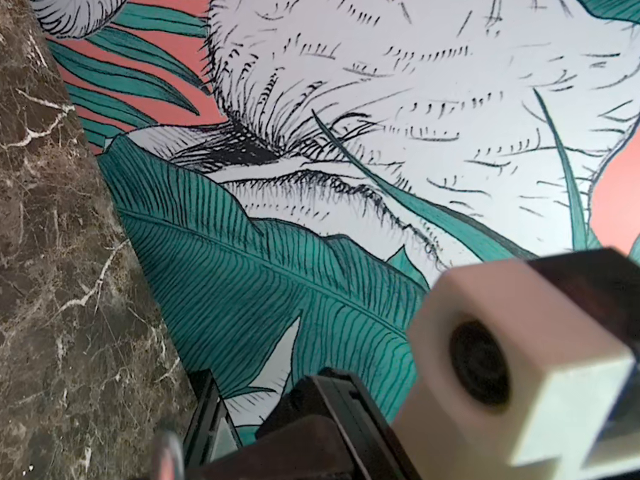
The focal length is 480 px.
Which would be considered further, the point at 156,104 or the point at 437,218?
the point at 437,218

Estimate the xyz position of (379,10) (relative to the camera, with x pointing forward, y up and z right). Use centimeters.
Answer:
(60.8, 25.2, 6.1)

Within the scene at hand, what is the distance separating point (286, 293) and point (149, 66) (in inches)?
13.83

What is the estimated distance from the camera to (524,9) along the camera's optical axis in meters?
0.614

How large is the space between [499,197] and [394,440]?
53.3 centimetres

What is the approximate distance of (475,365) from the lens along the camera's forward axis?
125 mm

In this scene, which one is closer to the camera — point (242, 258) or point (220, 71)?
point (220, 71)

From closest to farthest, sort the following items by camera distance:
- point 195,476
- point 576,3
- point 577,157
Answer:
point 195,476
point 576,3
point 577,157

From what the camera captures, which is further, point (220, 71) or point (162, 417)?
point (220, 71)

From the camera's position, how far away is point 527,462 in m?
0.130

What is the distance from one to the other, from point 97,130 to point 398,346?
0.506 metres

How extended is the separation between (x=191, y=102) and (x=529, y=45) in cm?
38.7

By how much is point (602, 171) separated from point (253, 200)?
388 mm

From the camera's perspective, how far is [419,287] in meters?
0.697

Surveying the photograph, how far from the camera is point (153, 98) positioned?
62.0cm

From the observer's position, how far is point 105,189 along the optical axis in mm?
561

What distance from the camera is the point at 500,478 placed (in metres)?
0.140

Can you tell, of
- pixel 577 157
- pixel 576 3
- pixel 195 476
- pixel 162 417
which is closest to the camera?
pixel 195 476

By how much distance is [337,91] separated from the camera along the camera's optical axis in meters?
0.629

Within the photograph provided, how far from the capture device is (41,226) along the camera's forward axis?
1.324 ft

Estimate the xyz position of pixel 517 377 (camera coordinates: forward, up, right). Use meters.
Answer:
(0.114, -0.025, 0.036)

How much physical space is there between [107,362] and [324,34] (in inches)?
17.46

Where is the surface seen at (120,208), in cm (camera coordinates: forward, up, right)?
(65.8, 4.5, -29.1)
